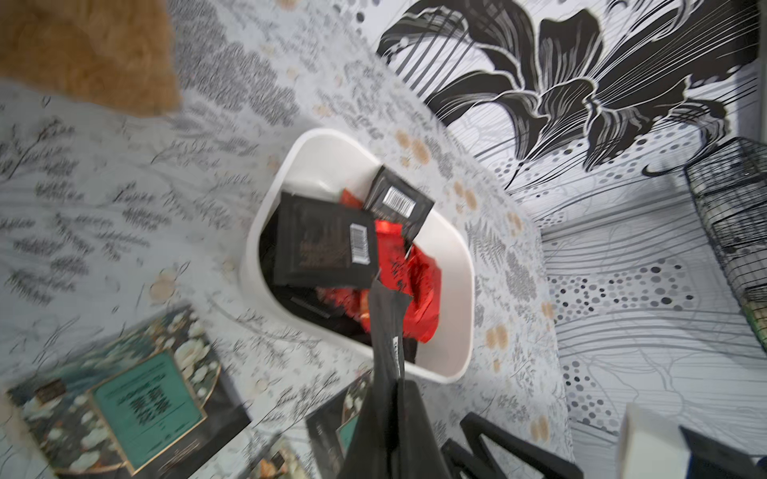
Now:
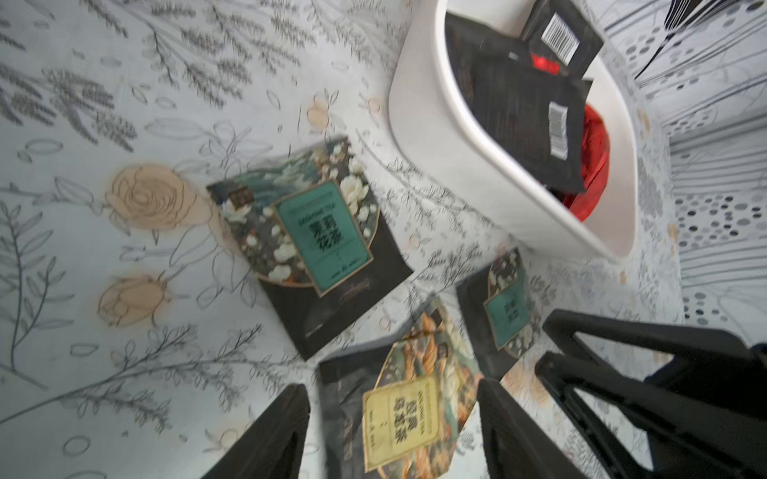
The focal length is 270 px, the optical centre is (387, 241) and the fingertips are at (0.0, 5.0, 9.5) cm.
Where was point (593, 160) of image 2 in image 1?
[422, 297]
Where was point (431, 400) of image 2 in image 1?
out of view
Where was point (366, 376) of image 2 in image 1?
out of view
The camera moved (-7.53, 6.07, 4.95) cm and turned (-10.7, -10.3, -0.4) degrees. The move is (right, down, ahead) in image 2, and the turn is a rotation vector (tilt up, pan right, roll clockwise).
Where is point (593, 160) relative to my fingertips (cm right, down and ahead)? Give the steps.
Match in image 1: (422, 297)
Lens distortion: small
Corrected for the turn = (422, 297) rotated by (10.7, 10.3, 0.4) degrees = (472, 247)
Parallax in x = 472 - 593 = -121 px
Pixels from centre = 472 - 387 = 85 px
Depth = (focal length * move right - pixels from centre * move ahead) / parallax = (270 * (-7.53) - 85 * 4.95) / (-121) = (-2033.1 - 420.75) / (-121) = -2453.85 / (-121) = 20.3 cm
Right of the camera: about 15.5 cm
Down from the camera: about -5.7 cm
Offset = (right, down, depth) - fingertips = (15.5, -5.7, 20.3) - (0.0, 5.0, 9.5) = (15.5, -10.7, 10.8) cm
Between the fingers? no
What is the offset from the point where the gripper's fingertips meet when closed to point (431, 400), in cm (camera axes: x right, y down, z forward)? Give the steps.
Match in image 1: out of view, so can't triangulate
Estimated depth: about 16.4 cm
Right of the camera: about 2.6 cm
Down from the camera: about 9.0 cm
Offset = (right, down, depth) - fingertips = (2.6, 9.0, 16.4) - (0.0, 5.0, 9.5) = (2.6, 4.0, 6.9) cm
Between the fingers? no
